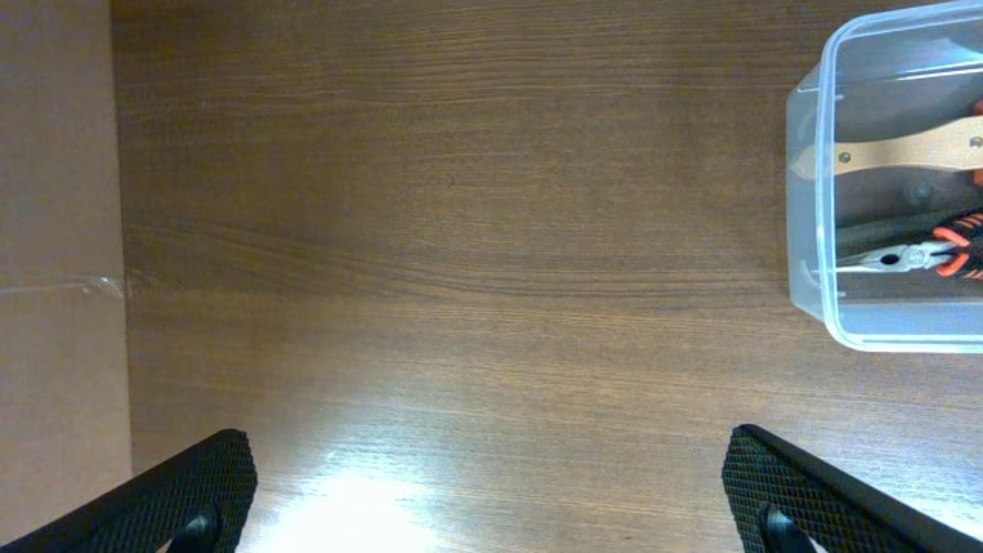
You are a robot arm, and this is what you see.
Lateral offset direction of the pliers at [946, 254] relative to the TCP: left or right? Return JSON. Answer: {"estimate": "right"}
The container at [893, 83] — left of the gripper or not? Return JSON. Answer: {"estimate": false}
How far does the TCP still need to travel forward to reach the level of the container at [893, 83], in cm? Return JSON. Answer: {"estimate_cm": 30.5}
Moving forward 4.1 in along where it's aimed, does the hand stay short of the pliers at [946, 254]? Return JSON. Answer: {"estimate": true}
